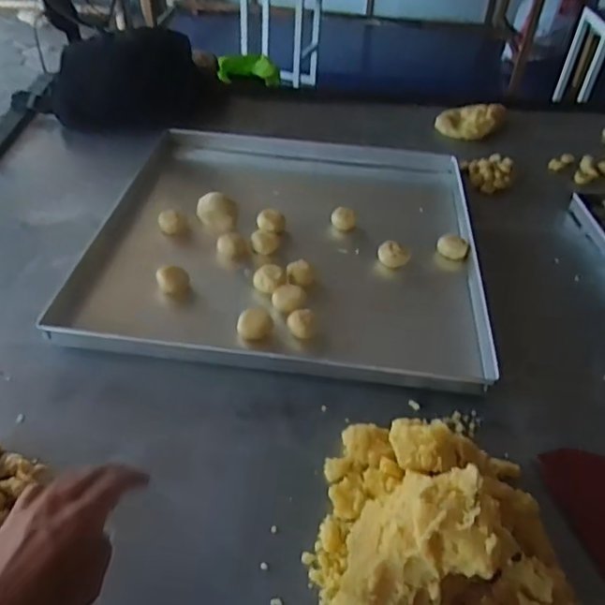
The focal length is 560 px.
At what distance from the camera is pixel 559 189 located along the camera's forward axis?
37.79 inches

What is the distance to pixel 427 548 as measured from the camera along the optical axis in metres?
0.401

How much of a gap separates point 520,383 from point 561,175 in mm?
518

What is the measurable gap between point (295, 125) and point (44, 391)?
2.282 ft

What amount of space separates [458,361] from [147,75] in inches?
29.45

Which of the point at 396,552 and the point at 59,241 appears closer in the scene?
the point at 396,552

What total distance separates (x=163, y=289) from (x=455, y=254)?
1.307ft

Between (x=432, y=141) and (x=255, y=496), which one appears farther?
(x=432, y=141)

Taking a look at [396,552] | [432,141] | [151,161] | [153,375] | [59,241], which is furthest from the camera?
[432,141]

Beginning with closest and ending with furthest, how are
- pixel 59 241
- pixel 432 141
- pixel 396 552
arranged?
pixel 396 552 → pixel 59 241 → pixel 432 141

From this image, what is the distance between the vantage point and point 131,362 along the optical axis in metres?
0.625

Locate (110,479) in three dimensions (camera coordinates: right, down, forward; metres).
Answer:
(-0.138, 0.128, 0.408)

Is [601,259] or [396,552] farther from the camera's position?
[601,259]

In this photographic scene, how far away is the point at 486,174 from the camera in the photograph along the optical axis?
940mm

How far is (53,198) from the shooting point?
2.797 feet

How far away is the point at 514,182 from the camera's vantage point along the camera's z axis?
0.966m

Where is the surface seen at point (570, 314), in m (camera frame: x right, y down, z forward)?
(0.336, 0.015, 0.705)

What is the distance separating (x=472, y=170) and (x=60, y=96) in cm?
73.6

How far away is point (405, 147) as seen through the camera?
1.009 meters

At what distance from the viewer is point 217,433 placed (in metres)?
0.565

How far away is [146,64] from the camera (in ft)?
3.292

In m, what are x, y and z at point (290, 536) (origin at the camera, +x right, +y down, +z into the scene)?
(-0.010, 0.209, 0.504)

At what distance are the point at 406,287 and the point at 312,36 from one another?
218.9 cm
